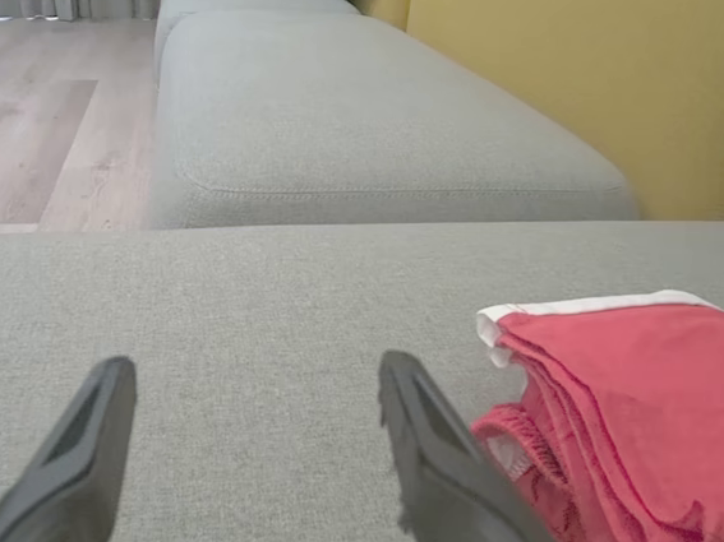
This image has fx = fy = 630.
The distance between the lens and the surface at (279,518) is 247 mm.
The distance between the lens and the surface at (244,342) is 344 mm.
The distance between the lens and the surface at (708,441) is 238 mm.
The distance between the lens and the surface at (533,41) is 1086 mm.
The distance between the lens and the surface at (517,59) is 1127 mm.
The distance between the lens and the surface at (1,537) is 61 mm.
